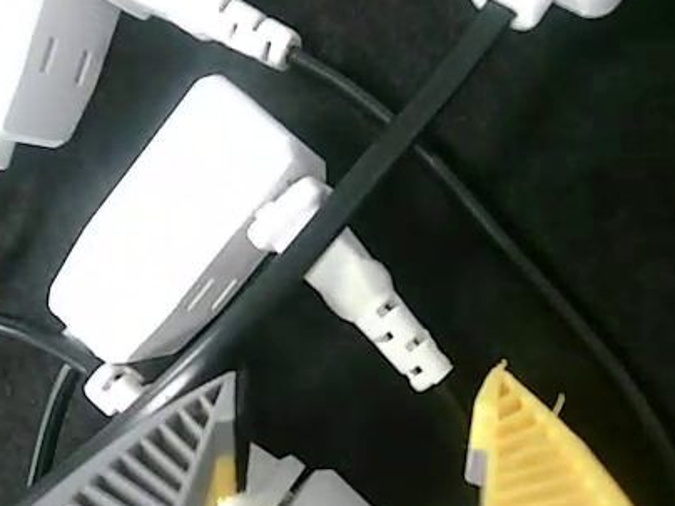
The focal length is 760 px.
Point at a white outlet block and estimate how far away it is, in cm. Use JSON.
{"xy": [162, 254], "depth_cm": 12.3}
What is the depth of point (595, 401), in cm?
12.6
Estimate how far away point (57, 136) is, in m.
0.153
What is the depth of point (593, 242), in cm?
12.6
